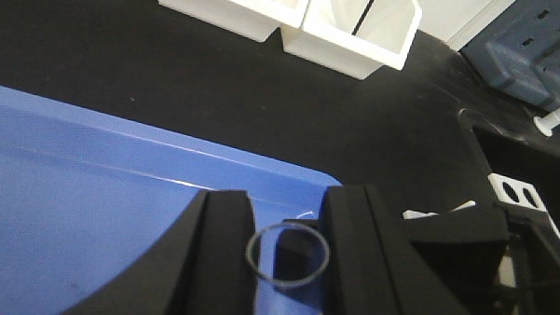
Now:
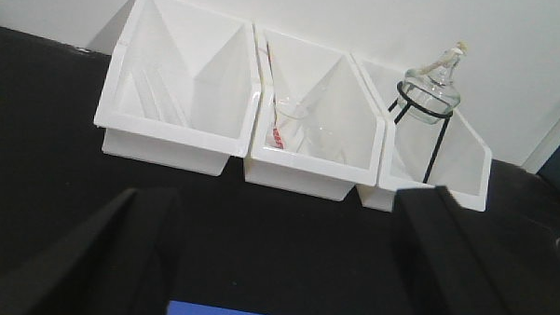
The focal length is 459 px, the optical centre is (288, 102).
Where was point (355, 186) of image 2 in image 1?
[279, 28]
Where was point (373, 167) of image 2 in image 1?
[300, 6]
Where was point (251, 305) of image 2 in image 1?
[147, 121]
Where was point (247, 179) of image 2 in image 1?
[160, 1]
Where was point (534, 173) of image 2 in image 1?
[456, 50]
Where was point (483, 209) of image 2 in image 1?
[400, 68]
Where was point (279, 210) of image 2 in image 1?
[193, 38]
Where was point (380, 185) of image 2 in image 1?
[305, 28]
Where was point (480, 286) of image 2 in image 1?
on the gripper
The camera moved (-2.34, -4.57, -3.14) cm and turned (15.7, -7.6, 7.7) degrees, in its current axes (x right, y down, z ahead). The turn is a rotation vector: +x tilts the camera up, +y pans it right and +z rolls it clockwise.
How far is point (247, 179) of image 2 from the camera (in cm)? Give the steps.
Same point in image 1: (160, 1)
Lens distortion: small
Without the rotation = (160, 1) rotated by (-15.7, 7.6, -7.7) degrees = (222, 142)
Disparity in y = 142 - 179 = -37 px
Pixels from centre = 142 - 102 = 40 px
Depth = (focal length · move down - pixels from centre · move ahead) / disparity = (459 · (-4.57) - 40 · (-3.14)) / (-37) = (-2097.63 - (-125.6)) / (-37) = -1972.03 / (-37) = 53.3 cm
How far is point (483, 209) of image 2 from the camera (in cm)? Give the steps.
Same point in image 1: (400, 68)
Lens distortion: small
Without the rotation = (400, 68) rotated by (-15.7, 7.6, -7.7) degrees = (472, 176)
Disparity in y = 176 - 209 = -33 px
Pixels from centre = 176 - 102 = 74 px
Depth = (focal length · move down - pixels from centre · move ahead) / disparity = (459 · (-4.57) - 74 · (-3.14)) / (-33) = (-2097.63 - (-232.36)) / (-33) = -1865.27 / (-33) = 56.5 cm
